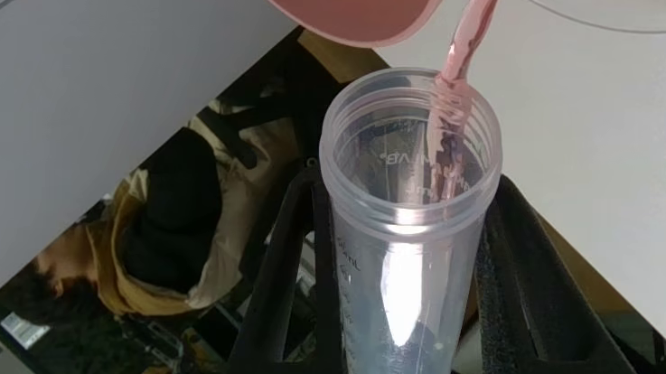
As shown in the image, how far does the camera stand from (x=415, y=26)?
20.3cm

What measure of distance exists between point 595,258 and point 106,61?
0.42m

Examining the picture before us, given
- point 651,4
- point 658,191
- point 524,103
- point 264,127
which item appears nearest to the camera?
point 651,4

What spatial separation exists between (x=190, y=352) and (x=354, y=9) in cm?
344.7

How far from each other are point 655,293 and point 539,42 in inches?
7.27

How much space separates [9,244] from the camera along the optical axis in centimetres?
62.8

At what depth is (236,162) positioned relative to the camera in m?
1.13

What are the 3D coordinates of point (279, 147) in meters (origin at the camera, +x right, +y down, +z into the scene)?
(-0.105, -0.078, 1.174)

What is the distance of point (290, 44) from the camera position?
3.890 feet

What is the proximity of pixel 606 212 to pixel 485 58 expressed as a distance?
0.12 meters

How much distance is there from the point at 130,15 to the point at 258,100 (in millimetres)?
661

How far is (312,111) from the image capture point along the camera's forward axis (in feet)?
3.93

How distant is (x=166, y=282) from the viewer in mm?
1128

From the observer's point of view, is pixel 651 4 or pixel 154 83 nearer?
pixel 651 4

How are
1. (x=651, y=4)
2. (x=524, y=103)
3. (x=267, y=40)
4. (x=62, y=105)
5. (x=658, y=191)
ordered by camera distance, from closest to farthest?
(x=651, y=4)
(x=658, y=191)
(x=524, y=103)
(x=62, y=105)
(x=267, y=40)

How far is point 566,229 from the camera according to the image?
1.237 ft

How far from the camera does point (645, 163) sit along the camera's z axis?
0.922 feet

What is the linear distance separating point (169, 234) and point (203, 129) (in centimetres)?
20.8

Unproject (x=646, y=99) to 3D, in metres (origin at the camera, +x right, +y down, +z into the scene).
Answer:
(0.140, -0.039, 0.255)

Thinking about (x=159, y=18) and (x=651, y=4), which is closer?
(x=651, y=4)

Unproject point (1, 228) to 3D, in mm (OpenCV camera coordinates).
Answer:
(-327, 41, 584)

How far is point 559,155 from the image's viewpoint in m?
0.33

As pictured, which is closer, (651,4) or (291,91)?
(651,4)
